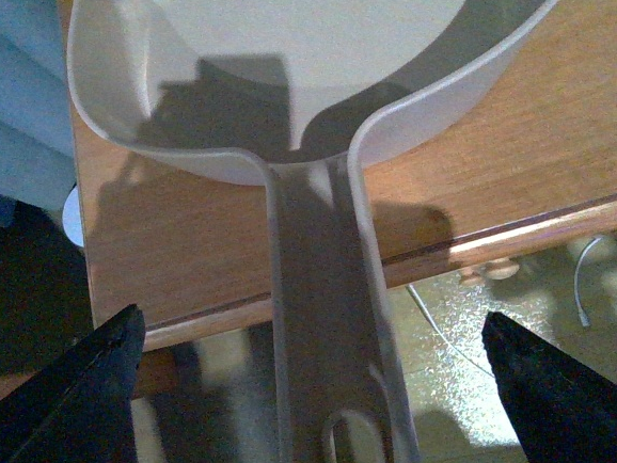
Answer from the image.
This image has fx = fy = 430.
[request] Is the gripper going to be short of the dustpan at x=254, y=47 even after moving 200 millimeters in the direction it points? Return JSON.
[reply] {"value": false}
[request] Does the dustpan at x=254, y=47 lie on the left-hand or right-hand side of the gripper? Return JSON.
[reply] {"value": "left"}
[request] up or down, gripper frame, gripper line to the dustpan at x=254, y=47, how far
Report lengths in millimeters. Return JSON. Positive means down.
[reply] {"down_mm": -42}
